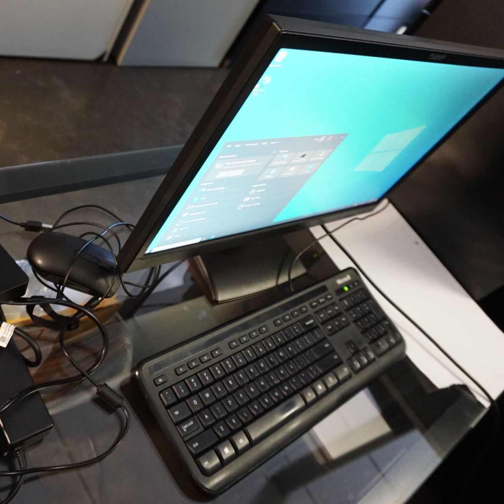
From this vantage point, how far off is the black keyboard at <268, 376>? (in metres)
0.762

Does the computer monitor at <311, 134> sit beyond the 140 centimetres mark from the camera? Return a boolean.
false

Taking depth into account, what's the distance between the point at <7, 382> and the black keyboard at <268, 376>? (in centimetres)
34.2

